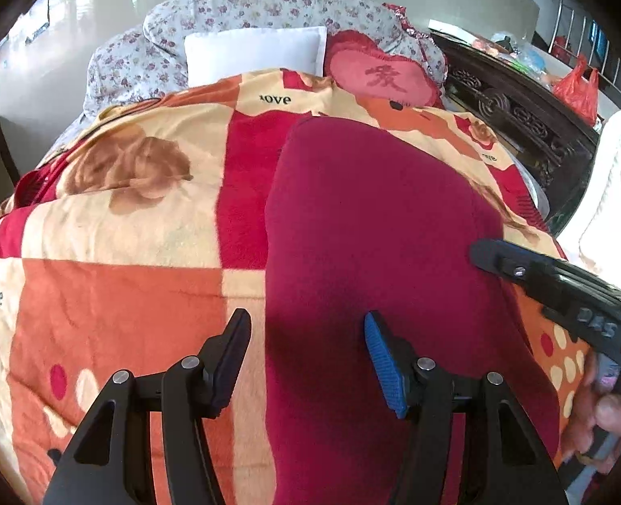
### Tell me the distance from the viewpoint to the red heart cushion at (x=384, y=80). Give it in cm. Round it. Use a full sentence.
Along the camera's viewing axis, the red heart cushion at (x=384, y=80) is 58 centimetres out.

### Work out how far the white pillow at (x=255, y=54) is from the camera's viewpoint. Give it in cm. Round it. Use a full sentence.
The z-distance from the camera to the white pillow at (x=255, y=54) is 48 centimetres.

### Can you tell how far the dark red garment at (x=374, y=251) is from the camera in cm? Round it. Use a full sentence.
The camera depth at the dark red garment at (x=374, y=251) is 14 centimetres.

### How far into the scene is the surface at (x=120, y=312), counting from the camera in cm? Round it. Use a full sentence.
The distance between the lens and the surface at (x=120, y=312) is 15 centimetres.

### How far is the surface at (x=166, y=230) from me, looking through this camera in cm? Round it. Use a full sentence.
The camera depth at the surface at (x=166, y=230) is 17 centimetres.

